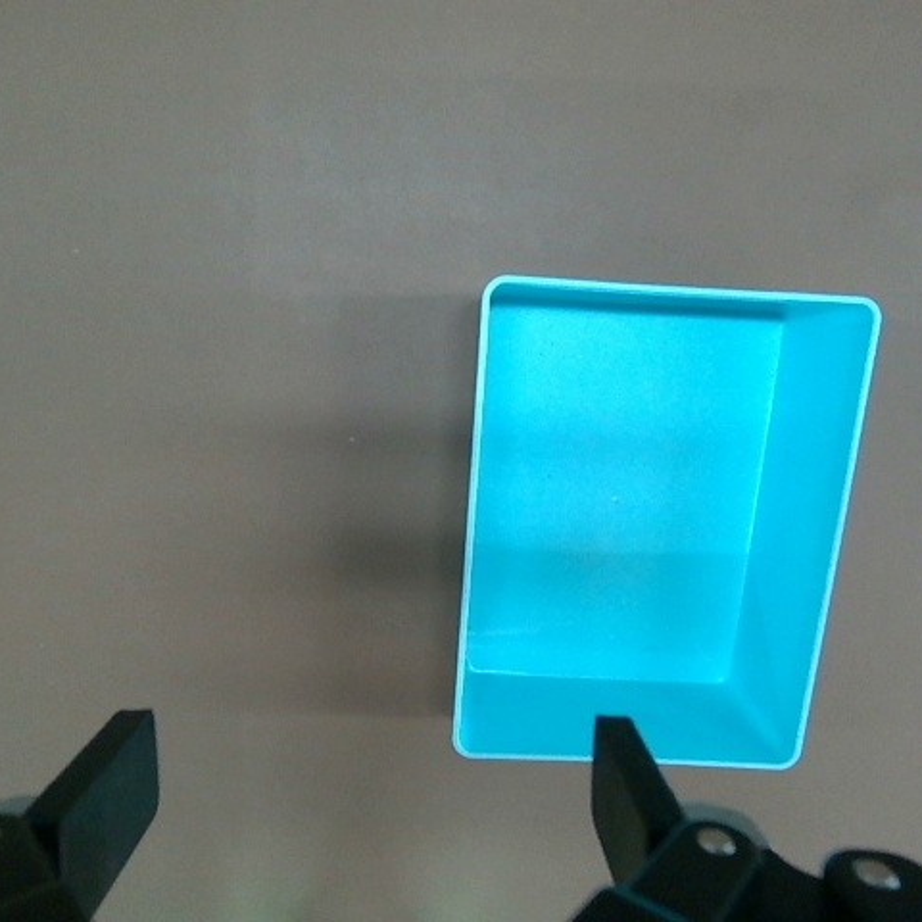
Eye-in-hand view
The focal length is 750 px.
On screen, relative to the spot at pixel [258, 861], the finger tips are higher.
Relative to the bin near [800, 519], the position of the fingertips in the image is lower.
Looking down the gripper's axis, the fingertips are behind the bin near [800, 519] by 13.6 inches.
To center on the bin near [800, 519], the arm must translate right.
